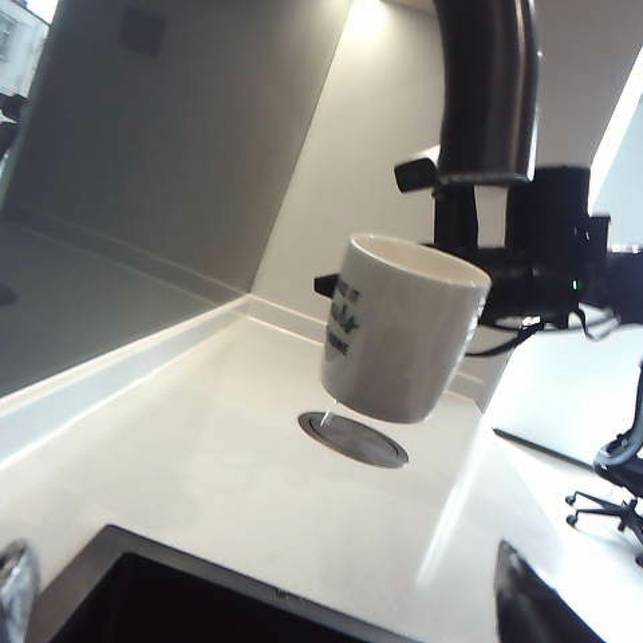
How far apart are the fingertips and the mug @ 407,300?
approx 0.251 m

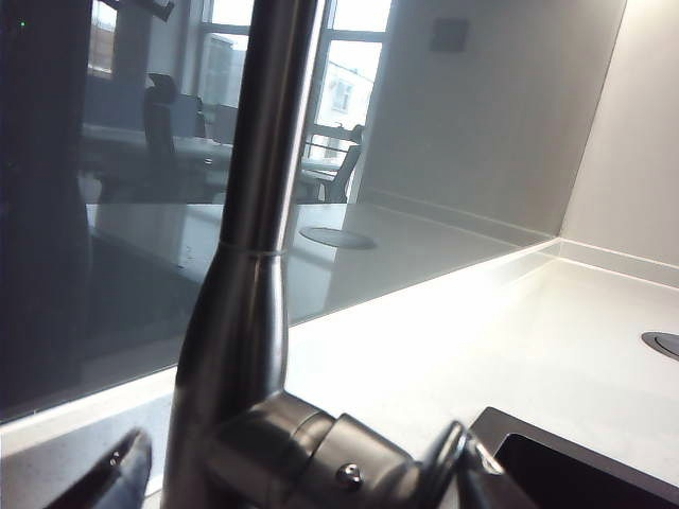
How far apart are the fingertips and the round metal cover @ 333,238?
approx 0.280 m

